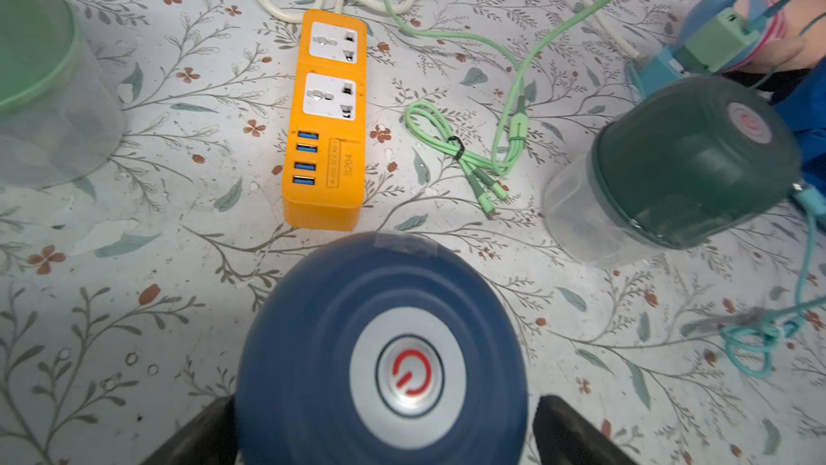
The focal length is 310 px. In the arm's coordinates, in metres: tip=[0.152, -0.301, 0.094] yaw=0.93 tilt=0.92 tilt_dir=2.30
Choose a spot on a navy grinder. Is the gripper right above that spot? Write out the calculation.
Navy grinder: pixel (380, 368)
Going straight down, the gripper lands at: (395, 411)
Offset right in the image ≈ -0.010 m
Offset up in the image ≈ 0.010 m
Image right, in the arm's axes = (cos(yaw), sin(yaw)) = (cos(0.93), sin(0.93)) = (0.598, 0.802)
Image up, in the arm's axes = (-sin(yaw), cos(yaw)) = (-0.802, 0.598)
Move = offset right × image right + offset up × image up = -0.010 × (0.598, 0.802) + 0.010 × (-0.802, 0.598) = (-0.014, -0.002) m
New position = tip + move = (0.152, -0.301) + (-0.014, -0.002) = (0.138, -0.303) m
Length of the move = √((-0.014)² + (-0.002)²) = 0.014 m
Lined up (within 0.02 m)? 0.014 < 0.02, so yes
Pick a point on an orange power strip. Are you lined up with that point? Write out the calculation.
Orange power strip: pixel (328, 115)
Going straight down, the gripper lands at: (395, 411)
Offset right in the image ≈ -0.029 m
Offset up in the image ≈ 0.154 m
Image right, in the arm's axes = (cos(yaw), sin(yaw)) = (cos(0.93), sin(0.93)) = (0.598, 0.802)
Image up, in the arm's axes = (-sin(yaw), cos(yaw)) = (-0.802, 0.598)
Move = offset right × image right + offset up × image up = -0.029 × (0.598, 0.802) + 0.154 × (-0.802, 0.598) = (-0.141, 0.069) m
New position = tip + move = (0.152, -0.301) + (-0.141, 0.069) = (0.011, -0.232) m
Length of the move = √((-0.141)² + 0.069²) = 0.157 m
Lined up (within 0.02 m)? 0.157 ≥ 0.02, so no
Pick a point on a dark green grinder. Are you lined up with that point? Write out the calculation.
Dark green grinder: pixel (689, 169)
Going straight down, the gripper lands at: (395, 411)
Offset right in the image ≈ 0.158 m
Offset up in the image ≈ 0.103 m
Image right, in the arm's axes = (cos(yaw), sin(yaw)) = (cos(0.93), sin(0.93)) = (0.598, 0.802)
Image up, in the arm's axes = (-sin(yaw), cos(yaw)) = (-0.802, 0.598)
Move = offset right × image right + offset up × image up = 0.158 × (0.598, 0.802) + 0.103 × (-0.802, 0.598) = (0.012, 0.188) m
New position = tip + move = (0.152, -0.301) + (0.012, 0.188) = (0.164, -0.113) m
Length of the move = √(0.012² + 0.188²) = 0.188 m
Lined up (within 0.02 m)? 0.188 ≥ 0.02, so no
